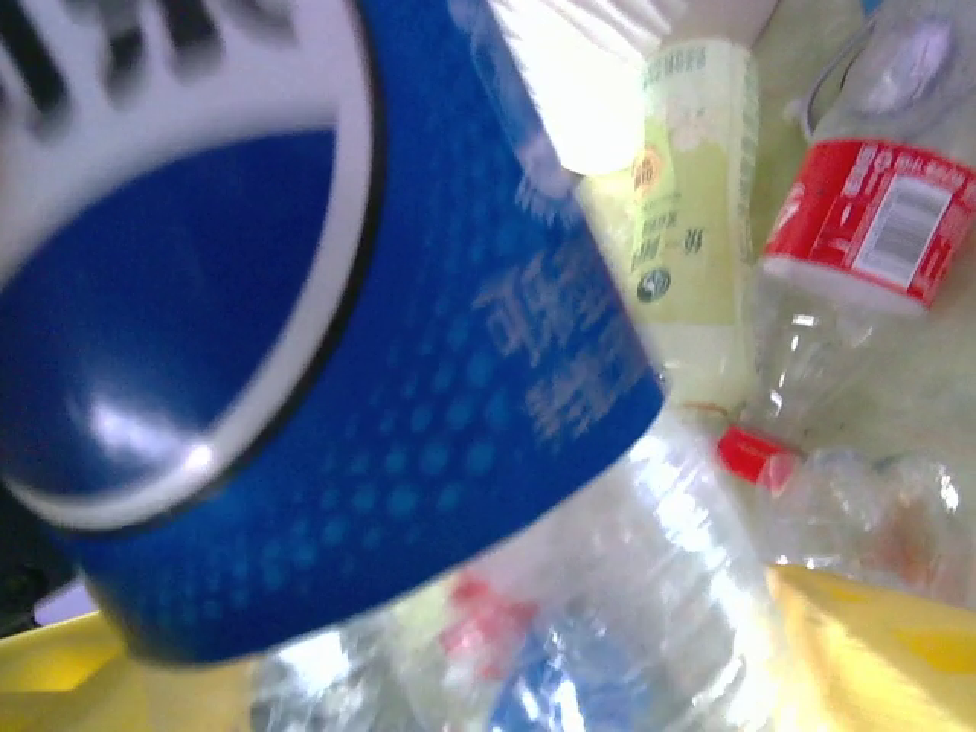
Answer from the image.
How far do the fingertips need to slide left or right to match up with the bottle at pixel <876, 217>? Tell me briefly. Probably 12.8 cm to the right.
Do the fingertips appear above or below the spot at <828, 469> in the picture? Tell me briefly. In the picture, the fingertips are below the spot at <828, 469>.
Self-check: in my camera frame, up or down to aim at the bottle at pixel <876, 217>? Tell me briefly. Up, in the image.
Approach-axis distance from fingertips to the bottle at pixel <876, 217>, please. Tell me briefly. The bottle at pixel <876, 217> is 13.4 cm ahead.
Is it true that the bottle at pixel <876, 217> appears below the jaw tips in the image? No.
